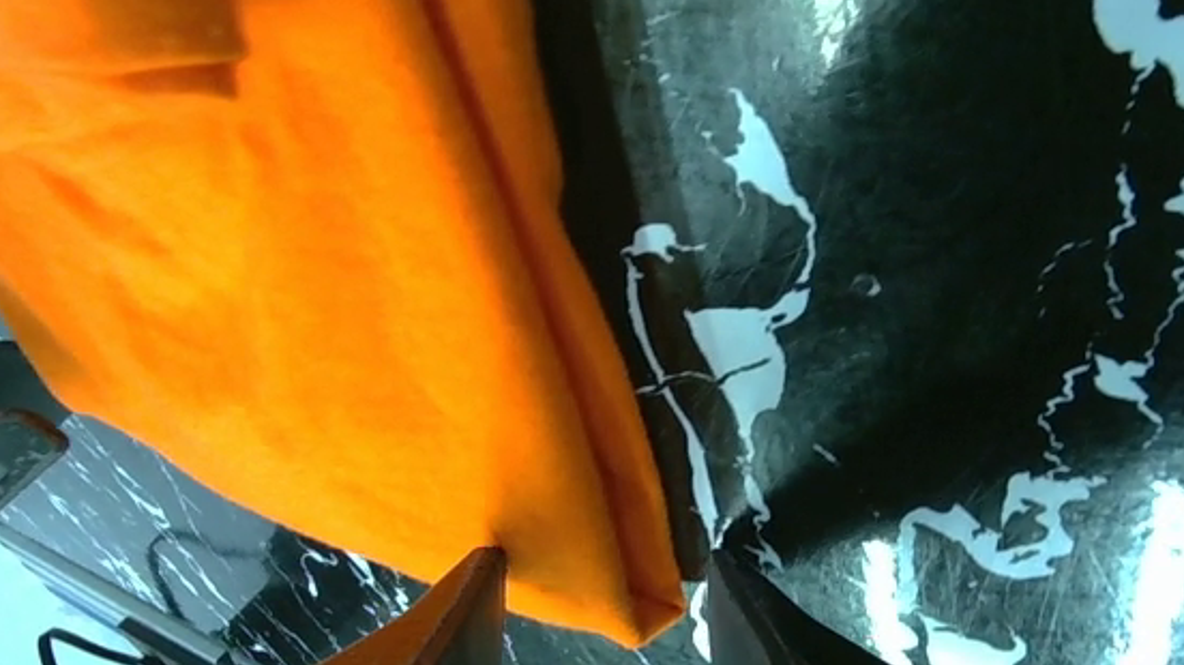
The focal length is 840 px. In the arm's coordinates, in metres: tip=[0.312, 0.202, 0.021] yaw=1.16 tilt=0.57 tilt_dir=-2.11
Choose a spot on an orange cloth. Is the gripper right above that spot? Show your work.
Orange cloth: pixel (241, 168)
Where the gripper would land: (603, 564)
Gap right in the picture ≈ -0.053 m
Gap up in the picture ≈ 0.065 m
Picture right, in the arm's axes = (cos(yaw), sin(yaw)) = (cos(1.16), sin(1.16)) = (0.399, 0.917)
Picture up, in the arm's axes = (-sin(yaw), cos(yaw)) = (-0.917, 0.399)
Move = gap right × picture right + gap up × picture up = -0.053 × (0.399, 0.917) + 0.065 × (-0.917, 0.399) = (-0.081, -0.023) m
New position = tip + move = (0.312, 0.202) + (-0.081, -0.023) = (0.231, 0.179) m
Length of the move = √((-0.081)² + (-0.023)²) = 0.084 m
Lined up (within 0.02 m)? 0.084 ≥ 0.02, so no
